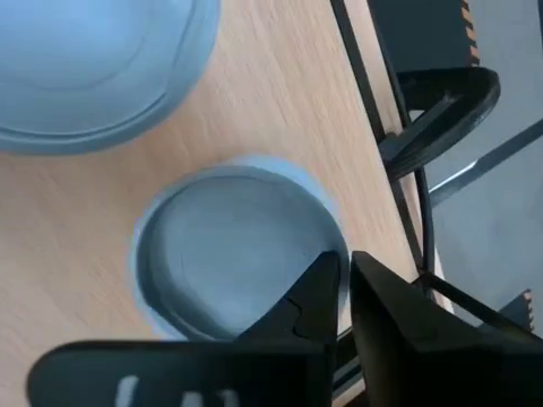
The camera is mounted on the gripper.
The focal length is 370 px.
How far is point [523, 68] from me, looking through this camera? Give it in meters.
1.070 meters

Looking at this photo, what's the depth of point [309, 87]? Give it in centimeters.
14.4 centimeters

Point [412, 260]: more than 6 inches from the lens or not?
Yes

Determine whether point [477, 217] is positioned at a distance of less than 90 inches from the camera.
Yes

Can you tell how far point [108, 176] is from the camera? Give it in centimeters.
12.8 centimeters

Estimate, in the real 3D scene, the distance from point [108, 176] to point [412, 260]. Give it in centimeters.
14.7 centimeters

